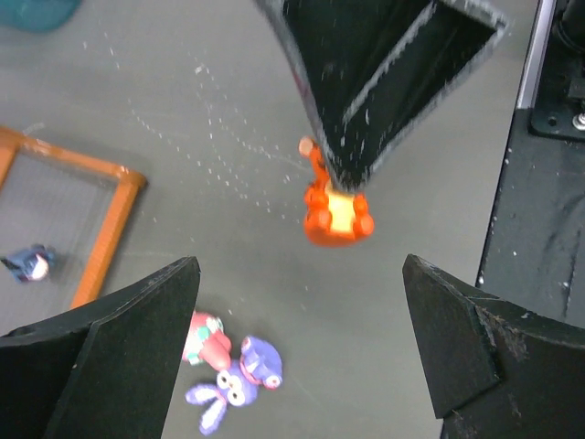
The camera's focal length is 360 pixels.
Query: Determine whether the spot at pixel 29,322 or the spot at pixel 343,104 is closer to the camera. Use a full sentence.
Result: In the depth comparison of the spot at pixel 29,322 and the spot at pixel 343,104, the closer one is the spot at pixel 343,104.
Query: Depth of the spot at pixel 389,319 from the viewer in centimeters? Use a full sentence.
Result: From the lens, the spot at pixel 389,319 is about 29.2 cm away.
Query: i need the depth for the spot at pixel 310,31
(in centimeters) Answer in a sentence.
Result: The camera's distance to the spot at pixel 310,31 comes out to 10.3 cm.
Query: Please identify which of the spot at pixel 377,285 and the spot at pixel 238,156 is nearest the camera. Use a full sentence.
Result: Comparing how far the spot at pixel 377,285 and the spot at pixel 238,156 are from the camera, the nearer is the spot at pixel 377,285.
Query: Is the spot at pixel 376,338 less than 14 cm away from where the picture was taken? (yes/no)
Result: no
